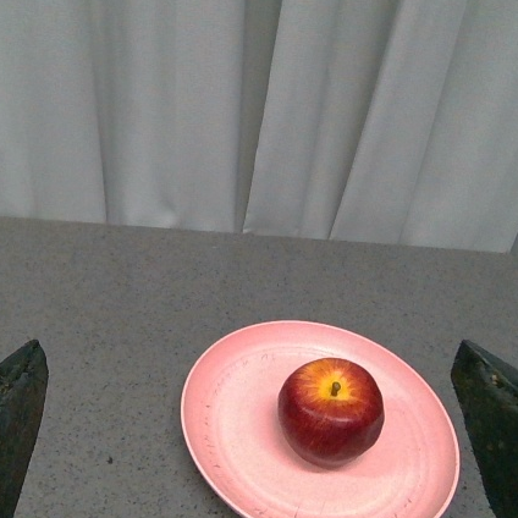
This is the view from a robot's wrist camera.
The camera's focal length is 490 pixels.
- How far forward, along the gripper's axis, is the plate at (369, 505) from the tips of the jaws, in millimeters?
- ~147 mm
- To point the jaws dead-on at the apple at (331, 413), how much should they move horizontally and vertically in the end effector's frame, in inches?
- 3.4 in right, then 8.0 in down
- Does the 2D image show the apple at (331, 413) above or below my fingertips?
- below
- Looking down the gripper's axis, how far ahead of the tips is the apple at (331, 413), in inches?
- ~6.9 in
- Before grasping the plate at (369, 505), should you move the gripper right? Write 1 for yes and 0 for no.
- 1
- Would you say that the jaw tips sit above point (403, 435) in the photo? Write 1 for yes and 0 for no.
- 1
